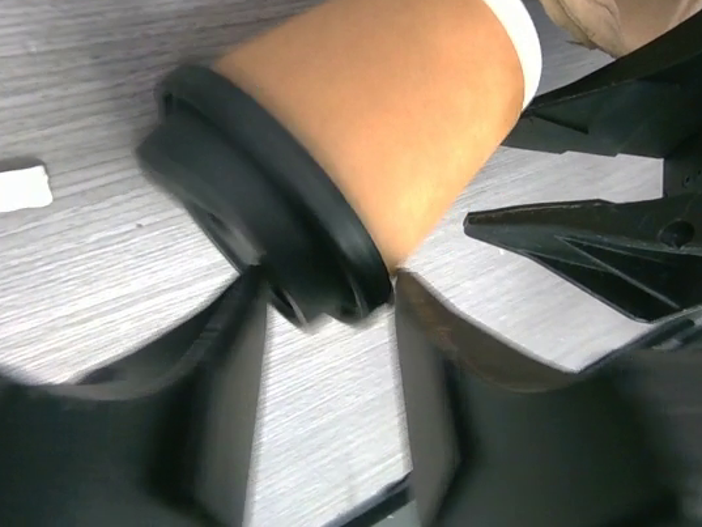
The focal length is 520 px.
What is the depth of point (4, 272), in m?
0.164
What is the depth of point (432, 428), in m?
0.082
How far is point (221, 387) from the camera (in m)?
0.081
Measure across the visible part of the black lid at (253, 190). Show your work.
Real size ≈ 7.8 cm
Endpoints: (159, 90), (369, 312)
Size in pixels = √((369 - 159)² + (312 - 90)²) = 306 px
